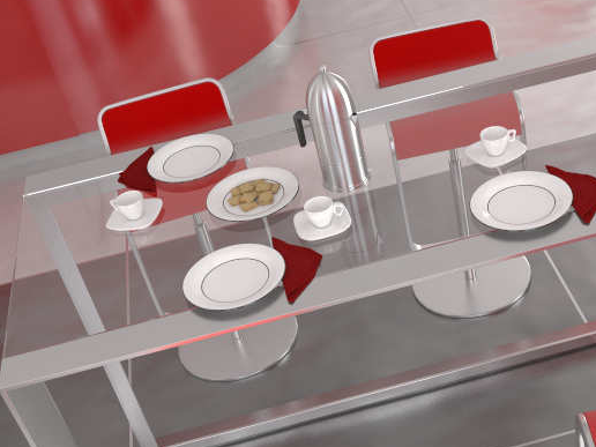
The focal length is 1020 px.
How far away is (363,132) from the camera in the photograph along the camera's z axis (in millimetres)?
2503

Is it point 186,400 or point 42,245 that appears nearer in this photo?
point 42,245

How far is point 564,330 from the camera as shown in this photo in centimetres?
319

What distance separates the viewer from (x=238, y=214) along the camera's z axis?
2.32 meters

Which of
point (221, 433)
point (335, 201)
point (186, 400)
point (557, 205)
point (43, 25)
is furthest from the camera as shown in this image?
point (43, 25)

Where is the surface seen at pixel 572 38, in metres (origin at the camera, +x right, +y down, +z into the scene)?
(1.29, -0.87, 4.80)

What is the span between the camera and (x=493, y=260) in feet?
6.56

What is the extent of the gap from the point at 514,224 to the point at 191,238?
0.71 m

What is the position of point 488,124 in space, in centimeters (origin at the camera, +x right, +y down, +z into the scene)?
(45, -24, 242)

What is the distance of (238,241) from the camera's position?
224 centimetres

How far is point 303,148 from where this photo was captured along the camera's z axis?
8.20 feet

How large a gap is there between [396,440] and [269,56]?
9.02ft

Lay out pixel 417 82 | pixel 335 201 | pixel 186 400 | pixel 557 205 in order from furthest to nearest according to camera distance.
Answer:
pixel 186 400
pixel 417 82
pixel 335 201
pixel 557 205

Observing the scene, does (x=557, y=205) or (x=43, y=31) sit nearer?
(x=557, y=205)

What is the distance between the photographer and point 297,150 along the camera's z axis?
2496mm

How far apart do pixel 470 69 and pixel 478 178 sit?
506mm

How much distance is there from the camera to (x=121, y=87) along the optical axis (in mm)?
4738

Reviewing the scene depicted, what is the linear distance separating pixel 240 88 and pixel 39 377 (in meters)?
3.22

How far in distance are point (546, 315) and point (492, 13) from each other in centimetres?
234

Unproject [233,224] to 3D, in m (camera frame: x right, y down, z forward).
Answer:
(-0.14, 0.00, 2.29)

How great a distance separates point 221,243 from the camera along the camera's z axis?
7.37 ft

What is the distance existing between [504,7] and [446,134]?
9.90 feet
